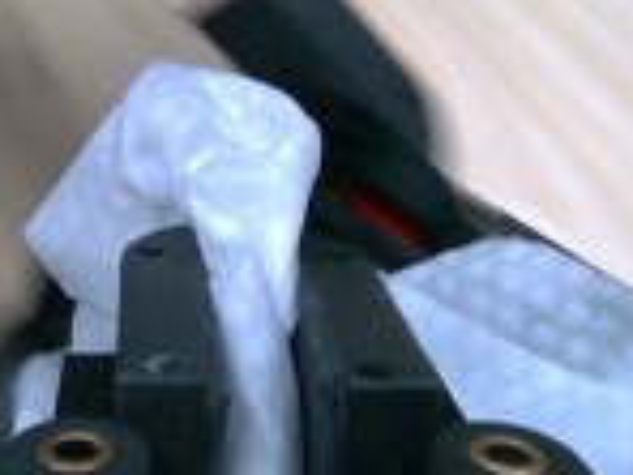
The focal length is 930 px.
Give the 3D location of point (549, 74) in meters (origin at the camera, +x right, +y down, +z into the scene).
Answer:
(0.045, -0.033, 0.198)

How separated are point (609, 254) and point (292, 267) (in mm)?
97

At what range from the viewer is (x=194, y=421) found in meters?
0.069

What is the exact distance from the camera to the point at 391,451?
0.234ft

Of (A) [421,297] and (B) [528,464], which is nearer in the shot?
(B) [528,464]

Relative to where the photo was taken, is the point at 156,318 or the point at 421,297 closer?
the point at 156,318

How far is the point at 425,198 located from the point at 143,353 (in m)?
0.068

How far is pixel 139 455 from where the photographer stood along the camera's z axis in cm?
6.4

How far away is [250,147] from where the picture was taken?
8.6cm

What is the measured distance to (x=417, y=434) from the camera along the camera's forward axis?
0.234 ft

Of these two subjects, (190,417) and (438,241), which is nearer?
(190,417)

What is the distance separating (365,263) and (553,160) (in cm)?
9.9

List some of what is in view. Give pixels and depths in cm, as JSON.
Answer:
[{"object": "white wipe", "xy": [211, 181], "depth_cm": 8.4}]

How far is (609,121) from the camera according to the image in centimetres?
19.1

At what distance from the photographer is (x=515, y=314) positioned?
9.3 cm

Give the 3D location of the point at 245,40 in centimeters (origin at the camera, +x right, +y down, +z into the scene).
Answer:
(-1.1, -2.8, 13.5)

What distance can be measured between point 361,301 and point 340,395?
16mm

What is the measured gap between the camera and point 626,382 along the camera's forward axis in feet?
0.291
